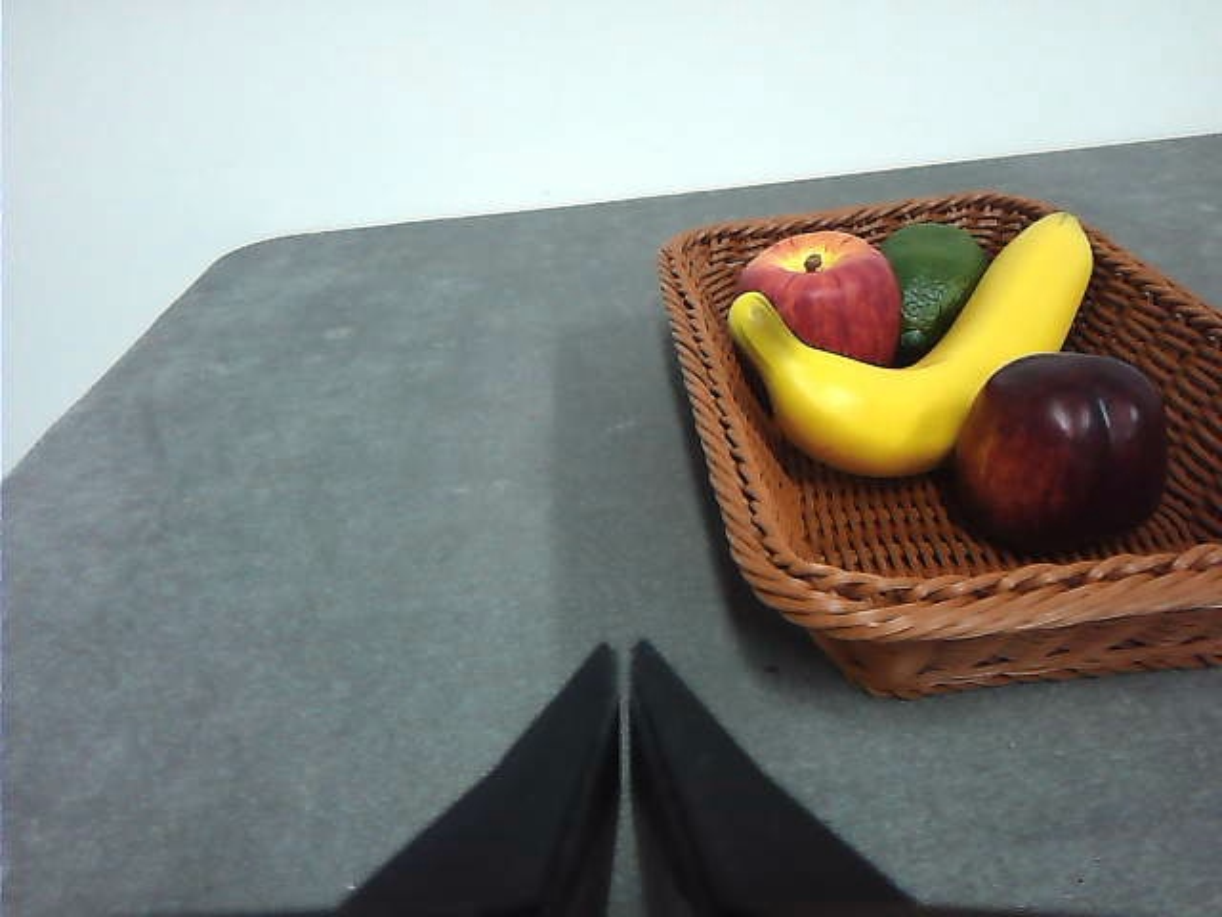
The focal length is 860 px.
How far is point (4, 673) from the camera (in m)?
0.302
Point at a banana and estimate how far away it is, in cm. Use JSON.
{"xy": [917, 373], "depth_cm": 31.3}
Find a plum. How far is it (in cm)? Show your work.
Position in the image: (1060, 449)
Edges: (1058, 354), (1058, 551)
Size in the image = 551 - 354 = 197 px
Actual size ≈ 6.2 cm
Distance from the camera = focal length · actual size / size in the image = 860 · 6.2 / 197 = 27.1 cm
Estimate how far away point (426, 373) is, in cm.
46.9
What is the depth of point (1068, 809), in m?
0.224
